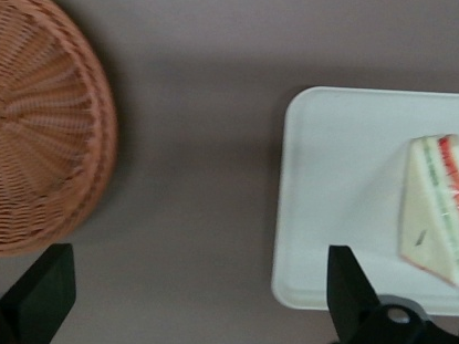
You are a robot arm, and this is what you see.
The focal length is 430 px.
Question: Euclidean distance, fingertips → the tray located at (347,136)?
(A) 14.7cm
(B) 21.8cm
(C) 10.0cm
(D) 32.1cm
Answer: (D)

